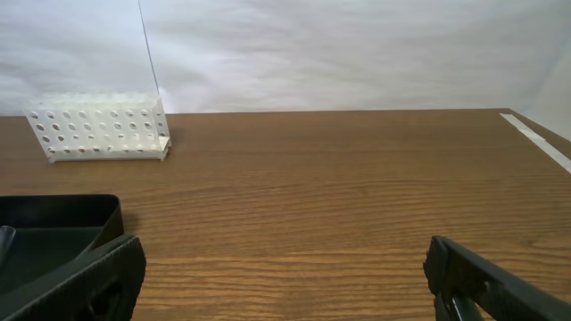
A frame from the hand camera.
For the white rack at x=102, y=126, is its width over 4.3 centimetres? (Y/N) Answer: Y
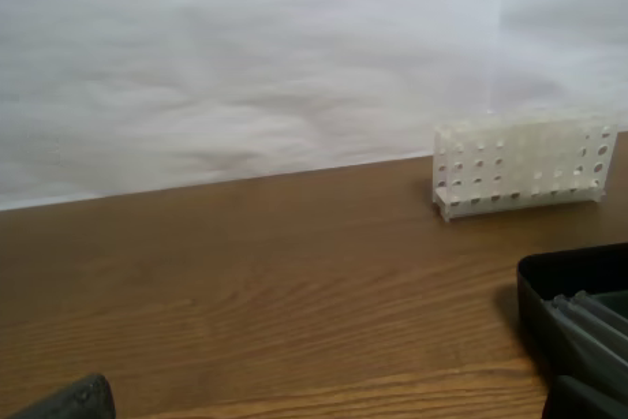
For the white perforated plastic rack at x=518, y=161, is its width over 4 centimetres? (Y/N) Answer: Y
